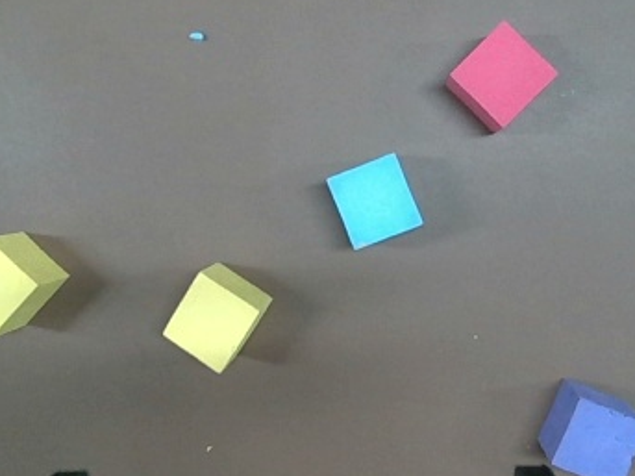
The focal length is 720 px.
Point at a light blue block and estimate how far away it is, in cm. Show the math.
Pixel: (371, 193)
Opposite edges: (360, 165), (389, 237)
Size in the image = sqrt((389 - 360)**2 + (237 - 165)**2) = 78 px
Real size ~ 6.1 cm
Depth = focal length * real size / size in the image = 720 * 6.1 / 78 = 56.3 cm
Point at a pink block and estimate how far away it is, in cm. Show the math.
Pixel: (502, 75)
Opposite edges: (469, 108), (531, 47)
Size in the image = sqrt((531 - 469)**2 + (108 - 47)**2) = 87 px
Real size ~ 6.5 cm
Depth = focal length * real size / size in the image = 720 * 6.5 / 87 = 53.8 cm
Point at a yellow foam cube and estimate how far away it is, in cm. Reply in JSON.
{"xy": [8, 276], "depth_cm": 58.8}
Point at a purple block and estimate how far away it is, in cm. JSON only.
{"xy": [593, 434], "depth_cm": 56.2}
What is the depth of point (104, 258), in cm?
64.2
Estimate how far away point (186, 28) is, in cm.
62.4
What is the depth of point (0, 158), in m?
0.644
